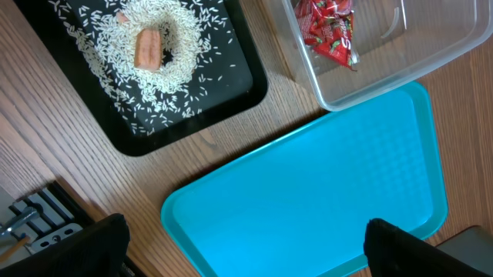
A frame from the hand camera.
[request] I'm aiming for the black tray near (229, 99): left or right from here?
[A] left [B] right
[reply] A
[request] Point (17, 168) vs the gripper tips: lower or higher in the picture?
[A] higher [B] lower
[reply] A
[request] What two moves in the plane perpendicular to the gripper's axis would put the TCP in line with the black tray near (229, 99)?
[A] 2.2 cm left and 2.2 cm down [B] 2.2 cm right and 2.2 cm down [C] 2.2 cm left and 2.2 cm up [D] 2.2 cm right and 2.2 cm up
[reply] A
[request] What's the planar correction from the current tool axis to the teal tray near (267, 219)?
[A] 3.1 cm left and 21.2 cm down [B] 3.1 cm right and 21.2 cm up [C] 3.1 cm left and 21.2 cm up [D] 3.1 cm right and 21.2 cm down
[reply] D
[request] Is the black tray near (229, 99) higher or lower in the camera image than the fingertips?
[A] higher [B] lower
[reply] A
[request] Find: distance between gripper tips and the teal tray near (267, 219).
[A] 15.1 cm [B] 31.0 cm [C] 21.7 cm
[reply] B
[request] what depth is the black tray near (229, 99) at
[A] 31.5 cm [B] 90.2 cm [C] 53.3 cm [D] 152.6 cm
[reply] A
